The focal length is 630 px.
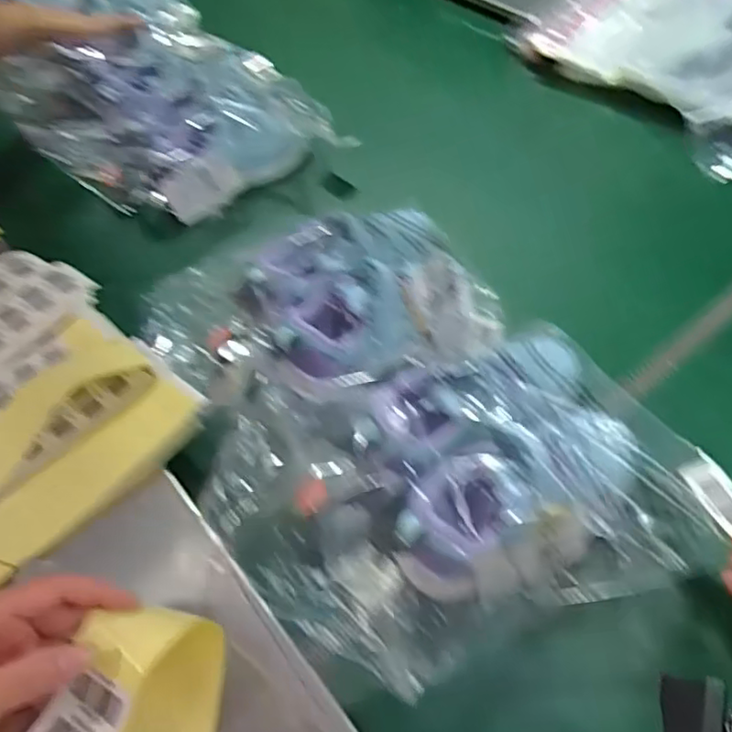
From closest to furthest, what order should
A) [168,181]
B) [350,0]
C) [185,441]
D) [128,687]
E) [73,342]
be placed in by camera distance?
[128,687], [185,441], [73,342], [168,181], [350,0]

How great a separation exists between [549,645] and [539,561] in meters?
0.05

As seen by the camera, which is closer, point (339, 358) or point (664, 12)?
point (339, 358)

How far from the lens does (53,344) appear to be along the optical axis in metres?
0.52

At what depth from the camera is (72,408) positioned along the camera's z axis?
48.0cm

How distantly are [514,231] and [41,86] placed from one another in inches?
23.21

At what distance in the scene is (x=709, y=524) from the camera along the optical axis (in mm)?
397

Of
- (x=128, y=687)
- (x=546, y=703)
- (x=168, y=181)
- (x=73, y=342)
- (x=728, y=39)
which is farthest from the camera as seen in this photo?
(x=728, y=39)

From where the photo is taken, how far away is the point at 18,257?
0.58 meters

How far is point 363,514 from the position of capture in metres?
0.45

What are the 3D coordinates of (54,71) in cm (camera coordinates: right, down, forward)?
(-34.2, -32.4, 69.2)

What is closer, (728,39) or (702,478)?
(702,478)

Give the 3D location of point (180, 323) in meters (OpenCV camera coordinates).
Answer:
(-0.165, -0.037, 0.561)

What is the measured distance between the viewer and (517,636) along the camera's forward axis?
40.0 centimetres

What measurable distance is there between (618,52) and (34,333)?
788 millimetres

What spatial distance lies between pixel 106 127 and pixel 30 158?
152 mm

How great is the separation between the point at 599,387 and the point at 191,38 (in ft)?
2.25

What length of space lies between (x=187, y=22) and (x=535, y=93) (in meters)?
0.48

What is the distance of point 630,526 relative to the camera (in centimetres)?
39.6

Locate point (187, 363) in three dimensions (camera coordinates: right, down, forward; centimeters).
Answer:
(-15.2, -0.2, 53.7)

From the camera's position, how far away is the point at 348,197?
2.361 feet

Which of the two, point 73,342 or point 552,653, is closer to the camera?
point 552,653

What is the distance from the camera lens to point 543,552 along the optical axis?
1.284ft
